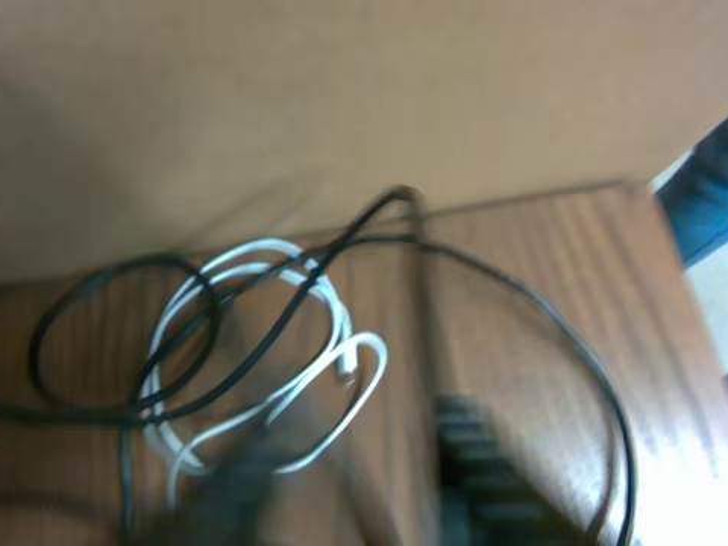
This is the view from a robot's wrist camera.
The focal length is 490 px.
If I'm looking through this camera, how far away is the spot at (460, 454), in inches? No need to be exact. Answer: Around 3 inches
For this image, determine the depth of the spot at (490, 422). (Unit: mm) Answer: Around 256 millimeters
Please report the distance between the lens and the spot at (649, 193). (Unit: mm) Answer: Around 298 millimeters
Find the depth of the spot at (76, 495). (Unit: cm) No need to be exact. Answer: Around 24 centimeters
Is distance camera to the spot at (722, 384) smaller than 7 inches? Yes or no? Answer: No
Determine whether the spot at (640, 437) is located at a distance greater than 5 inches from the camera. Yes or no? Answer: Yes
